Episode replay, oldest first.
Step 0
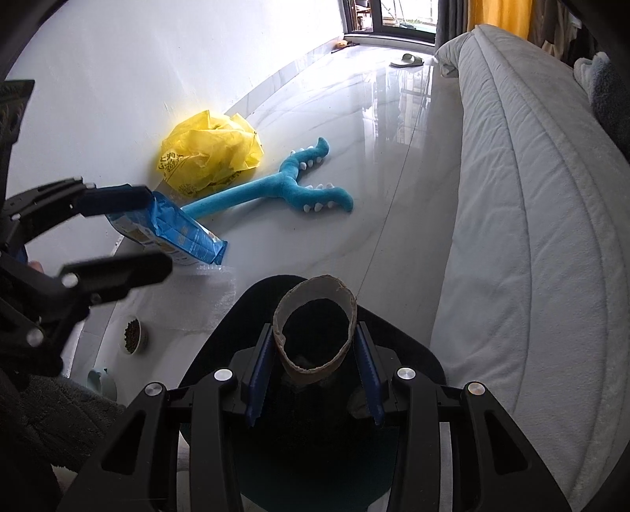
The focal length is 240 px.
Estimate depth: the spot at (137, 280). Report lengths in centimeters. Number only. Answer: 8
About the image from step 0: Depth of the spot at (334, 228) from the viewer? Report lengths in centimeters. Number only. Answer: 58
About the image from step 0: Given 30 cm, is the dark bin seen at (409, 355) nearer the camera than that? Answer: Yes.
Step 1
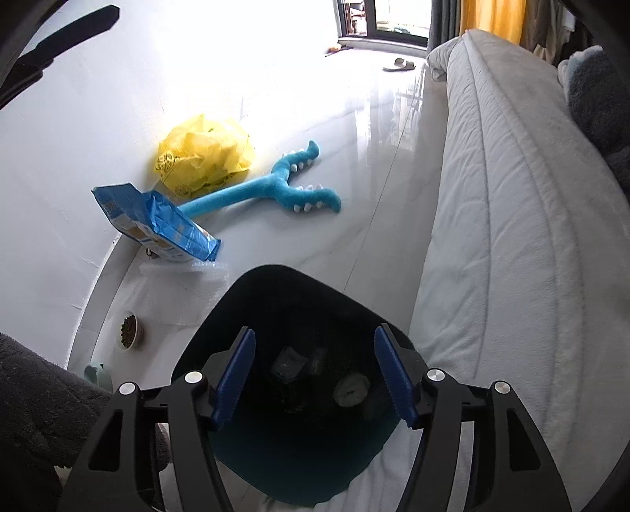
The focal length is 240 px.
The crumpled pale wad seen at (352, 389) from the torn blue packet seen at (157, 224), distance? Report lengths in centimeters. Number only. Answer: 49
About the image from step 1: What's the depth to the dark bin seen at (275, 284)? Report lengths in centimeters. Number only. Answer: 26
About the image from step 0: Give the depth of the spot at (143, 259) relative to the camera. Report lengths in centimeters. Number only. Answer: 8
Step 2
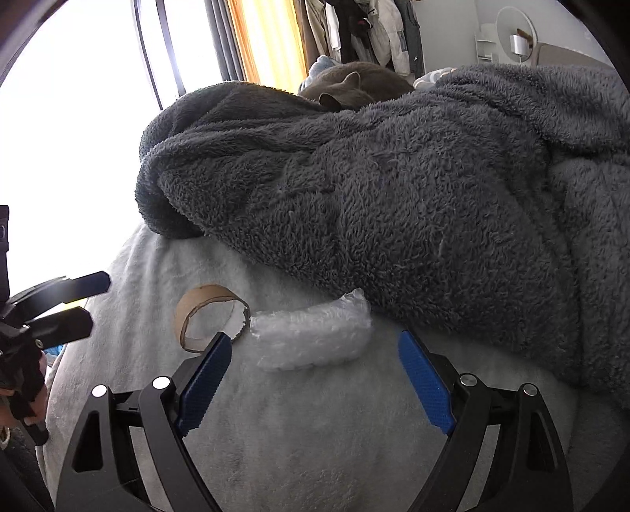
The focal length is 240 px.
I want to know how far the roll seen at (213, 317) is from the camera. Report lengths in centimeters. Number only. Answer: 17
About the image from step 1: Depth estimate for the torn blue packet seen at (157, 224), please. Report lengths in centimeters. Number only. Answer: 41
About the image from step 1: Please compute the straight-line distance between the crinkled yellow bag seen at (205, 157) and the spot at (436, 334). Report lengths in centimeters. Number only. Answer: 73
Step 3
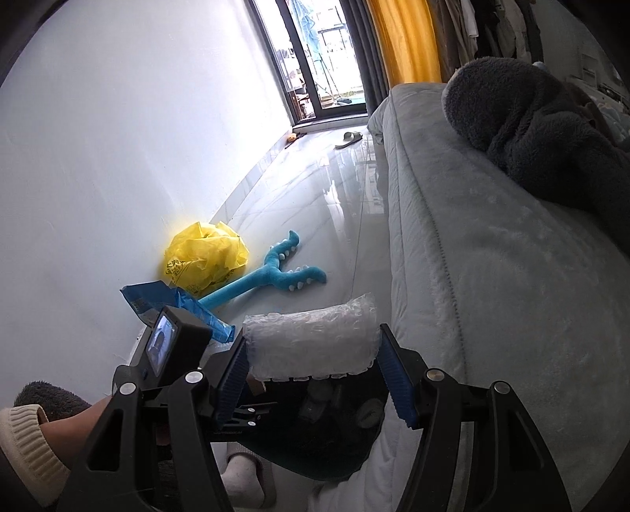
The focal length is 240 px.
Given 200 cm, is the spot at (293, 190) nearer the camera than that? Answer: Yes.
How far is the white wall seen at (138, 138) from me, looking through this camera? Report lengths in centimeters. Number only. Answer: 66
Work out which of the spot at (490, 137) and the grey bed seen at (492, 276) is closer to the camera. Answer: grey bed seen at (492, 276)
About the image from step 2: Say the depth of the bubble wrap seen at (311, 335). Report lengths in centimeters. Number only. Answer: 12
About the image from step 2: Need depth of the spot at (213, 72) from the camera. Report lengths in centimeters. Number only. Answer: 146
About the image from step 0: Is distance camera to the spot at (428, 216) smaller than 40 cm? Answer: No.
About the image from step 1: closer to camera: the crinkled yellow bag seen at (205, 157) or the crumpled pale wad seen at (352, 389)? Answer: crumpled pale wad
